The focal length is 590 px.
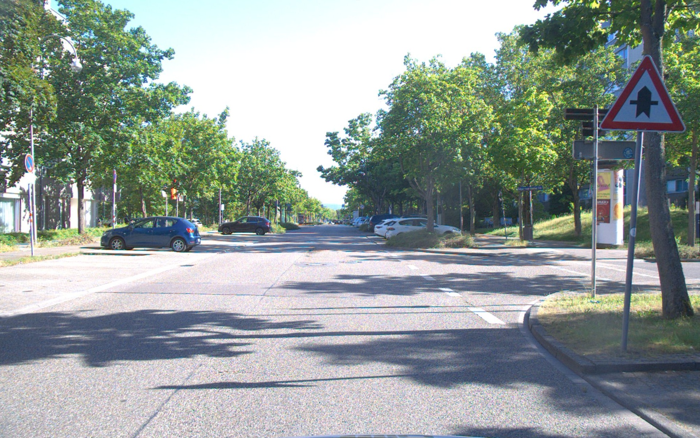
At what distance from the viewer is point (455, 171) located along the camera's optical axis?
3456 centimetres

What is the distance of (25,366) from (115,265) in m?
12.7

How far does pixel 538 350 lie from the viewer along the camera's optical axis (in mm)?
6731

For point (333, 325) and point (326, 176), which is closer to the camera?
point (333, 325)

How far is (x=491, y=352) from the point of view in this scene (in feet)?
22.1

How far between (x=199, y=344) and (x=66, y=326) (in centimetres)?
248

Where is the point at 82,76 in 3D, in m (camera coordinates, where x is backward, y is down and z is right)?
(-24.91, -5.62, -11.55)

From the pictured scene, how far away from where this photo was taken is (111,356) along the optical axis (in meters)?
6.43

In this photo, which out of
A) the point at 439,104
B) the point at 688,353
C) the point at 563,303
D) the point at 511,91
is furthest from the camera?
the point at 511,91

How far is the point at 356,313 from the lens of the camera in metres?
9.34

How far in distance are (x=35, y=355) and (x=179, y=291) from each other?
220 inches

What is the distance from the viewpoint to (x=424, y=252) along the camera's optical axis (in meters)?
27.4

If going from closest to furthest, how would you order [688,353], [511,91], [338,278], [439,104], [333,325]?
[688,353] → [333,325] → [338,278] → [439,104] → [511,91]

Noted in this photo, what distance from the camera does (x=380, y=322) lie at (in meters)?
8.65

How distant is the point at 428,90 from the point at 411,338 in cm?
2164

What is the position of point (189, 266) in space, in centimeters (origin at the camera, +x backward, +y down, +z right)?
(-1845, 154, -523)

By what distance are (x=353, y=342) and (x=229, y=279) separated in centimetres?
769

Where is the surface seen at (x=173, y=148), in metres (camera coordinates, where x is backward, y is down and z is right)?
(-35.91, -3.87, -11.09)

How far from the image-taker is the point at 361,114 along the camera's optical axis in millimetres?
66378

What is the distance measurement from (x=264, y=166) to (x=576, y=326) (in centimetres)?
7222

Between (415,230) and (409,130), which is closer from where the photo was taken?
(409,130)

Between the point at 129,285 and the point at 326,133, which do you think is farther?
the point at 326,133

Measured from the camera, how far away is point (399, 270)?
1705cm
